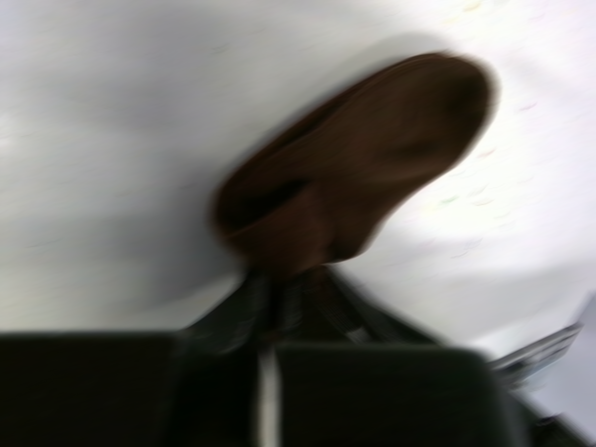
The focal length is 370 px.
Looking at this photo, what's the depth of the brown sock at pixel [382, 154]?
approximately 0.159 meters
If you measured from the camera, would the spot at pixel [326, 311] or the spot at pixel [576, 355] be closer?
the spot at pixel [326, 311]
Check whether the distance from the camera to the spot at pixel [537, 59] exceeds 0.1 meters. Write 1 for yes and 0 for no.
1
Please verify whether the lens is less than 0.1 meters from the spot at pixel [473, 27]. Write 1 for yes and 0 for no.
0
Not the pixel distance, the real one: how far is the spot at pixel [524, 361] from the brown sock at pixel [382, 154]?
approximately 0.526 meters
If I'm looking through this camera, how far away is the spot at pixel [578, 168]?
approximately 0.325 meters
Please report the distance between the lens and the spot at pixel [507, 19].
approximately 0.186 meters
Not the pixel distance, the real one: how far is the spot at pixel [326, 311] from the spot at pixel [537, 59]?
approximately 0.220 meters
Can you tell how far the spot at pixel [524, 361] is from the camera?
approximately 0.527 meters
